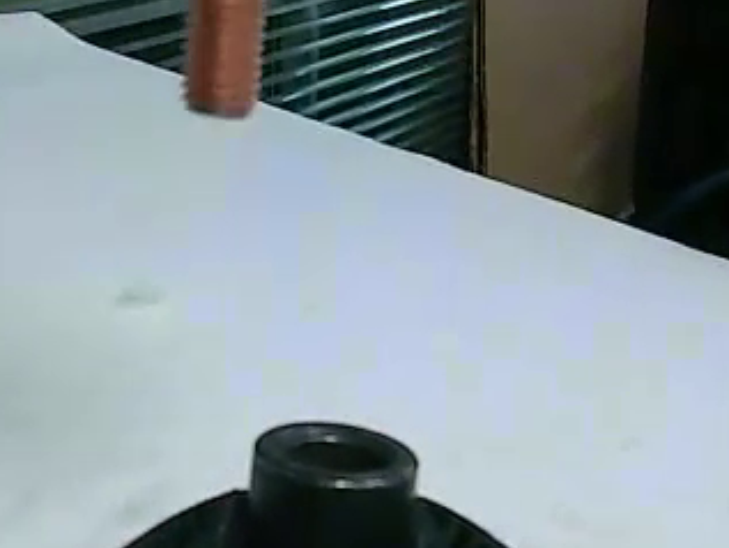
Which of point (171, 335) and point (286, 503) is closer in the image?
point (286, 503)

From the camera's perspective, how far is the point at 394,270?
1.277 feet

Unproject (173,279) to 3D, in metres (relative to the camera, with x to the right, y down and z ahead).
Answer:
(-0.070, 0.002, 0.379)

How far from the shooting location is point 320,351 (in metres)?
0.346

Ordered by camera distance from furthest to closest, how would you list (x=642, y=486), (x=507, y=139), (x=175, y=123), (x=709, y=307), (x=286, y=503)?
(x=507, y=139) > (x=175, y=123) > (x=709, y=307) > (x=642, y=486) > (x=286, y=503)

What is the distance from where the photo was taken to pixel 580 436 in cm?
31.4

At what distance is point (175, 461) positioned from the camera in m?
0.298

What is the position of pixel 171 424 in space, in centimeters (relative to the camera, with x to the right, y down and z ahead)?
(-5.9, 4.6, 31.2)

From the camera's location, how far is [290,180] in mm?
445

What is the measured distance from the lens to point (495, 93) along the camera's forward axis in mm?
917

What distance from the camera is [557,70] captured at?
0.935 meters

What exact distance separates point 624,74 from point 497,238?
61.0 centimetres

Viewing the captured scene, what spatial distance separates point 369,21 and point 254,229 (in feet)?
1.585

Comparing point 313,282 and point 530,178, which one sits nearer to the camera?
point 313,282

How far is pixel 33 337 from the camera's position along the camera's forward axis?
0.345m

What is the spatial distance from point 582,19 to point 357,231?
58.4 centimetres

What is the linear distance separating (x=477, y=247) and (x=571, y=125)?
58.9cm

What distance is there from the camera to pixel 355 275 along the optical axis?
0.387 metres

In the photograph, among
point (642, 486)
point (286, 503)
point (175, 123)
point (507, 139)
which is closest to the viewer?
point (286, 503)

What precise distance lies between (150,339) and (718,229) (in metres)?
0.344

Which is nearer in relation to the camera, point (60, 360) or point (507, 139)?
point (60, 360)

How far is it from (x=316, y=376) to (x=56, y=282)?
10.8 cm

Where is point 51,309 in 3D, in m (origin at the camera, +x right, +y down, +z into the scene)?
(-0.109, 0.012, 0.360)
